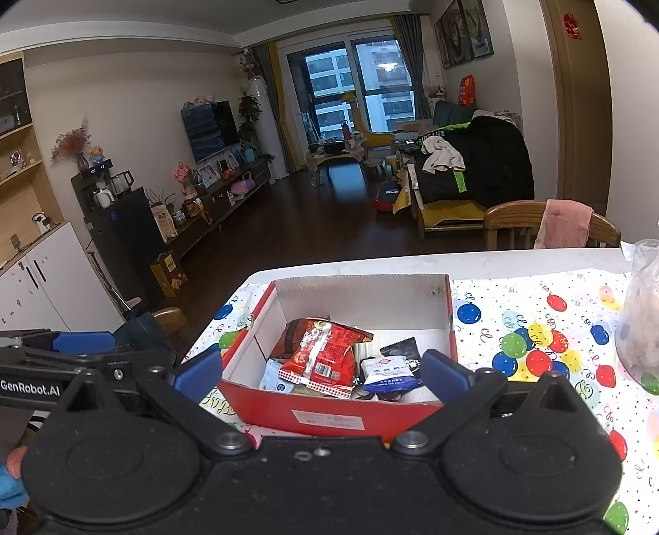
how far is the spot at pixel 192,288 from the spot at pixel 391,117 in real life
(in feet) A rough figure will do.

13 feet

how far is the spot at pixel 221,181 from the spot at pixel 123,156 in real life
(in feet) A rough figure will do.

5 feet

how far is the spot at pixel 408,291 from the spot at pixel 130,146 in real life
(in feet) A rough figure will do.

10 feet

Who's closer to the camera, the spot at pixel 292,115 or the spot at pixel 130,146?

the spot at pixel 130,146

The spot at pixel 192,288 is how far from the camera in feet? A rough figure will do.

8 feet

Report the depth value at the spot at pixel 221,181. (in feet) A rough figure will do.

11 feet

